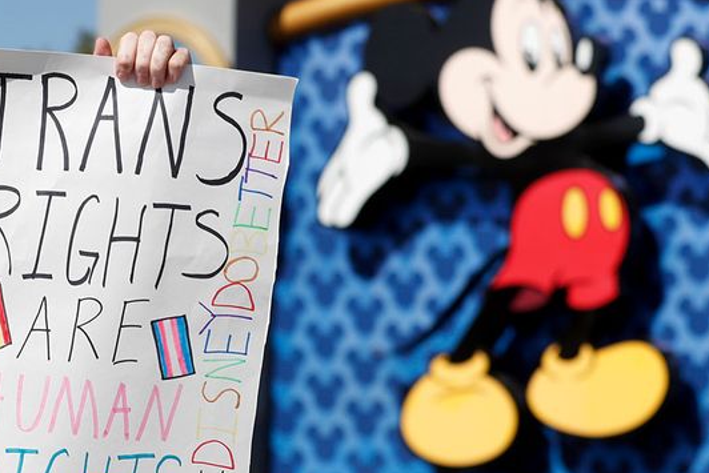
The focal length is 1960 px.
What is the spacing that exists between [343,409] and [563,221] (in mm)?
2113

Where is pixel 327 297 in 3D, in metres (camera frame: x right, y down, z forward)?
(-0.20, 0.44, 14.07)

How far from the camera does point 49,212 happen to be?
293cm

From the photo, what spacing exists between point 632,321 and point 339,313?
2.13 metres

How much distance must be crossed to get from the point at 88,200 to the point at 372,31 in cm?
1108

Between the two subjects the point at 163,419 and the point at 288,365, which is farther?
the point at 288,365

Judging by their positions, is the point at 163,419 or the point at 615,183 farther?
the point at 615,183

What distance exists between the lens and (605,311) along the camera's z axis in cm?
1316

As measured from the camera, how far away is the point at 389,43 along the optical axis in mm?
13852

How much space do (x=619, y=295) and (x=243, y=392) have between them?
1031 cm

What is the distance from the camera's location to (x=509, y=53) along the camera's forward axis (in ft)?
44.4

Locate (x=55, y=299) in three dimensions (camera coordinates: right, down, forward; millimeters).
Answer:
(-450, 94, 2938)

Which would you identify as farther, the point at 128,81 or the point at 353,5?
the point at 353,5

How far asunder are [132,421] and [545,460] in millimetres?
10692

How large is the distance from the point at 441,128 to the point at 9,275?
1099 centimetres

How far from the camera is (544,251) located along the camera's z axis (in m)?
13.3

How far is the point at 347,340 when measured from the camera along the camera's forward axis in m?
14.0

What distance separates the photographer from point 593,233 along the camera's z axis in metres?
13.2

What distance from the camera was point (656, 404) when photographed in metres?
12.9

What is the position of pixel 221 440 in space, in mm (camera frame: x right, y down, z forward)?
(-200, 308, 2955)

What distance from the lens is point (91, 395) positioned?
9.57 ft
